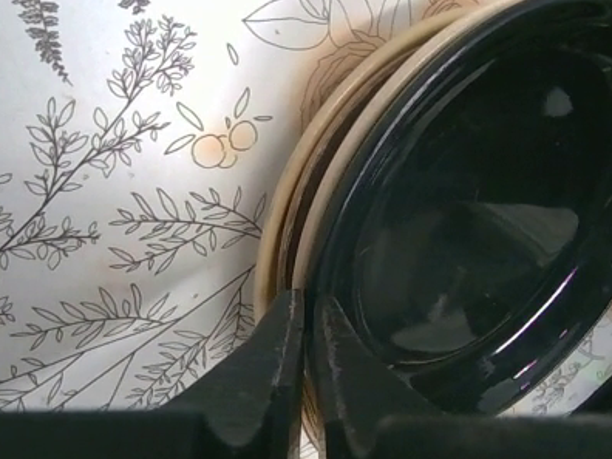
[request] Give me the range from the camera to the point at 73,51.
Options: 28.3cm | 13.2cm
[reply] 13.2cm
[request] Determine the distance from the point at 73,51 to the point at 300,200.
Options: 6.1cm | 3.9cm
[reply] 6.1cm
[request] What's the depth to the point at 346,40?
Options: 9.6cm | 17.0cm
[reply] 17.0cm
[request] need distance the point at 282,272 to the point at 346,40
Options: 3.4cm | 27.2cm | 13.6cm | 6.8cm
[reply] 6.8cm
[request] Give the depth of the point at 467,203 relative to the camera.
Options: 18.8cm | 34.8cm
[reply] 18.8cm
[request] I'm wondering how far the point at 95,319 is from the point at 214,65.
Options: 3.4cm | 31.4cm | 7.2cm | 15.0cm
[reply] 7.2cm
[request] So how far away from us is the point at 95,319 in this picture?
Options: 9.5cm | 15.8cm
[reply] 15.8cm
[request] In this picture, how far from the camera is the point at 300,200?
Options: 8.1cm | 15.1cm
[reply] 15.1cm
